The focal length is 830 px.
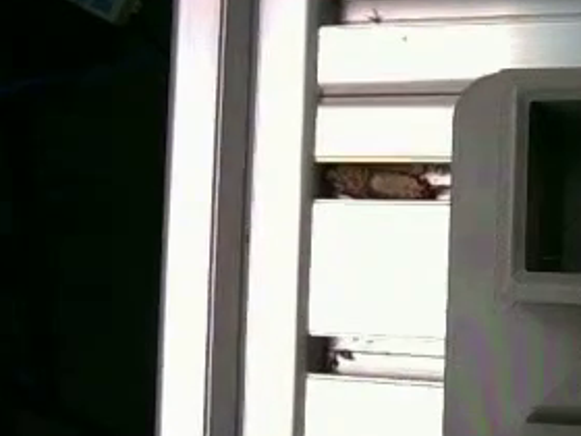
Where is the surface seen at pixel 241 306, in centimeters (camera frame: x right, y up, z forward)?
(-1.1, -2.1, 19.5)

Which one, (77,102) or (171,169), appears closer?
(171,169)

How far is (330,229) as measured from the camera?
7.34 inches

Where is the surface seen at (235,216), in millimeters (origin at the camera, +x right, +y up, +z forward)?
(-12, 0, 195)

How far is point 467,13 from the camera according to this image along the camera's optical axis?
177 mm

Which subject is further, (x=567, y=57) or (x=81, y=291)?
(x=81, y=291)

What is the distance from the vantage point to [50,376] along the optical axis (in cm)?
114.2

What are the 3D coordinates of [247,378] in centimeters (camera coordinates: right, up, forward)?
(-0.9, -3.7, 19.0)

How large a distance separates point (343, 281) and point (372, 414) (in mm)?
30

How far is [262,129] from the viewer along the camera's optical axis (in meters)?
0.191

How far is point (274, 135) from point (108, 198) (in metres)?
0.965

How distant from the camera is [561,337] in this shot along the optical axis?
160 millimetres

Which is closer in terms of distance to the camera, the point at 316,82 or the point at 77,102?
the point at 316,82

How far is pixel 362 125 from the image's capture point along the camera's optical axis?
0.185m

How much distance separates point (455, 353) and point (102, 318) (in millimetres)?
994

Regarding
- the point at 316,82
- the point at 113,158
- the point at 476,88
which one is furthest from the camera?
the point at 113,158

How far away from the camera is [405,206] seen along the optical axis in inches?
7.07

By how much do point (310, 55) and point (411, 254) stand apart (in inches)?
2.00

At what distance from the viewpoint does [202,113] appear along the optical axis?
195 mm

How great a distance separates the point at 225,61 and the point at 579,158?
0.275 ft

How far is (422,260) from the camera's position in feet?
0.580

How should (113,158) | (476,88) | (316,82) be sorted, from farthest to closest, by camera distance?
(113,158), (316,82), (476,88)

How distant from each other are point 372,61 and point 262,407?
82 mm
